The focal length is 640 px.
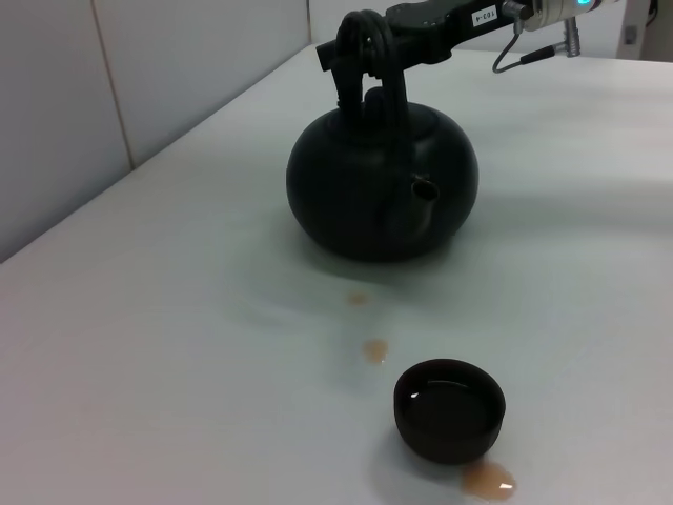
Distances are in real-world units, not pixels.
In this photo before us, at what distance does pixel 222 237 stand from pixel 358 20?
0.195 metres

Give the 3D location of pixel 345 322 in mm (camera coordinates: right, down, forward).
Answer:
(10, 42, 399)

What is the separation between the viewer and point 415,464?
1.015ft

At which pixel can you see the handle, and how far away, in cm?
[399, 105], 39.1 cm

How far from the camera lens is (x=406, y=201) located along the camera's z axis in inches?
15.18

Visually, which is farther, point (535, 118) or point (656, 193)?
point (535, 118)

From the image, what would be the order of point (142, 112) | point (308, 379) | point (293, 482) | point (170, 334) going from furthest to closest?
point (142, 112) > point (170, 334) > point (308, 379) > point (293, 482)

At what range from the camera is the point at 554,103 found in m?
0.669

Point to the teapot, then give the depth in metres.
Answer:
(379, 195), 0.404 metres

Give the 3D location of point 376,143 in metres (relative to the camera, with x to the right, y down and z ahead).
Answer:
(0.030, -0.070, 0.405)

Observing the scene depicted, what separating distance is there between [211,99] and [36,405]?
43.0 cm

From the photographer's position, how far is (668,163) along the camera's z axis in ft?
1.790

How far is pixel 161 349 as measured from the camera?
15.29 inches

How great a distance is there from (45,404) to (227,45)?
0.476 meters

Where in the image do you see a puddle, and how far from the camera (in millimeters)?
[488,482], 299 millimeters

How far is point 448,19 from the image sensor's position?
1.301ft

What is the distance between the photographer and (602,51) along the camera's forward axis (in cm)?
79.0

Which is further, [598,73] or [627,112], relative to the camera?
[598,73]

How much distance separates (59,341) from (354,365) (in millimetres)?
186

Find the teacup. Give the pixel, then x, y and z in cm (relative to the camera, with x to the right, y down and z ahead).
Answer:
(450, 408), at (6.0, 7.7, 32.0)

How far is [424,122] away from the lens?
0.421m
